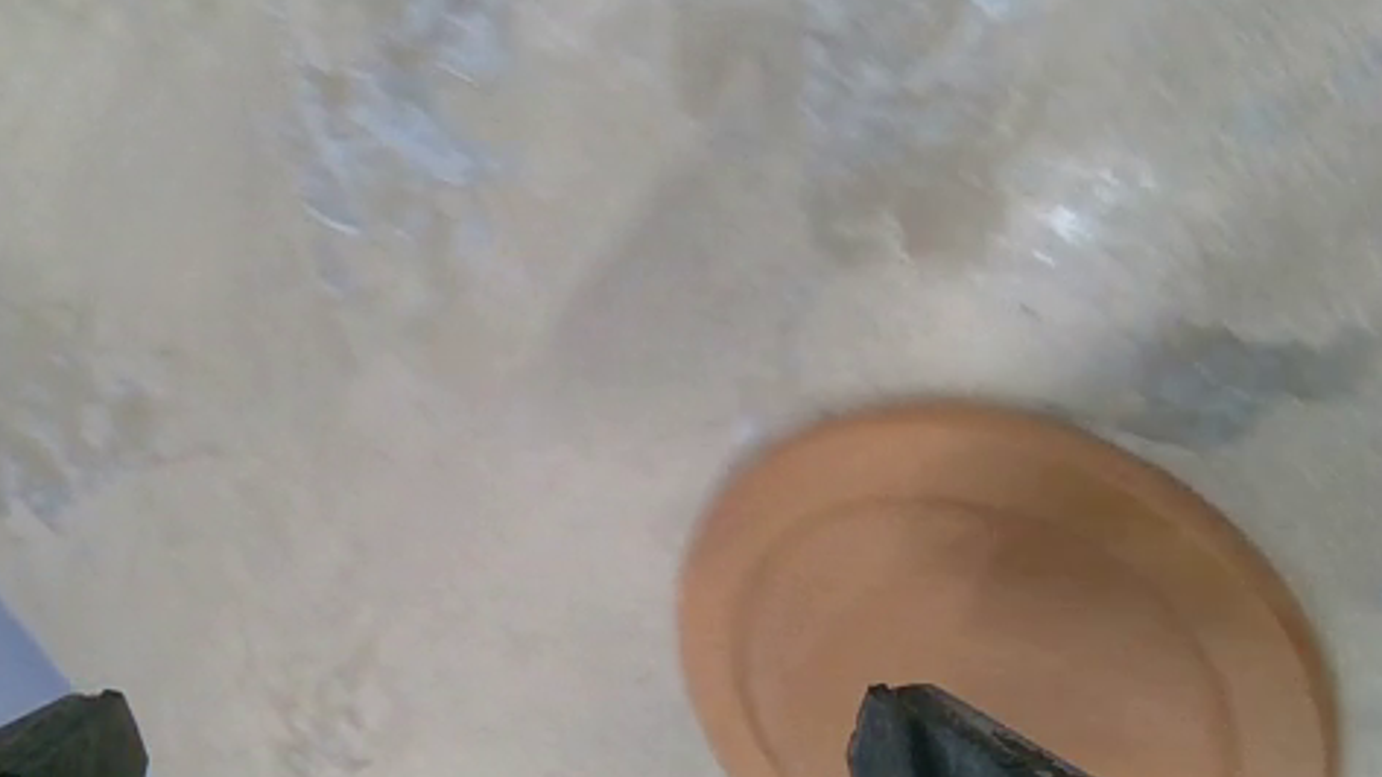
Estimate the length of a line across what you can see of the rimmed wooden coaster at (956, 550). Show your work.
Actual size ≈ 8.9 cm
Edge pixels: (687, 674), (1304, 614)
Apparent size = √((1304 - 687)² + (674 - 614)²) = 620 px
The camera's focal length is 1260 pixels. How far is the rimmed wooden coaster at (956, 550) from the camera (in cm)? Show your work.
Distance = focal length · actual size / apparent size = 1260 · 8.9 / 620 = 18.1 cm
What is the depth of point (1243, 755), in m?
0.155
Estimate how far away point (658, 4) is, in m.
0.158
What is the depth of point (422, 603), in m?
0.241
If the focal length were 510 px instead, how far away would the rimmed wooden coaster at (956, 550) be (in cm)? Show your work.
Distance = focal length · actual size / apparent size = 510 · 8.9 / 620 = 7.3 cm
